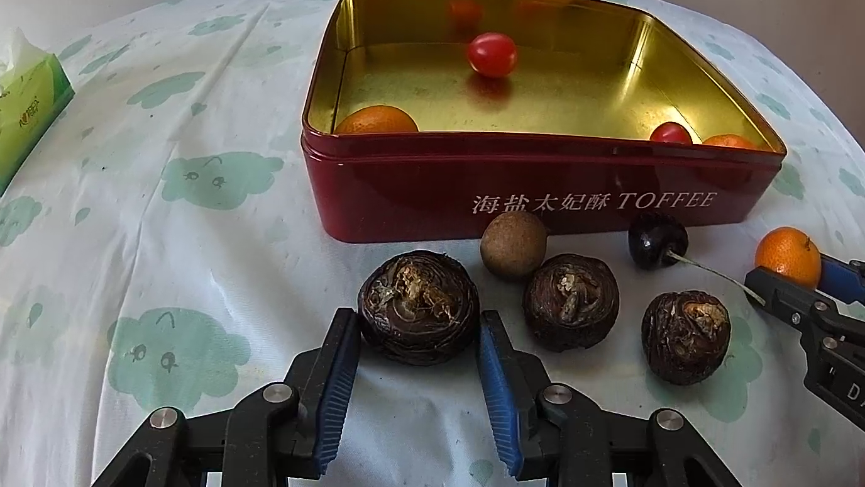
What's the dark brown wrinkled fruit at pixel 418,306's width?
Probably around 3.6 cm.

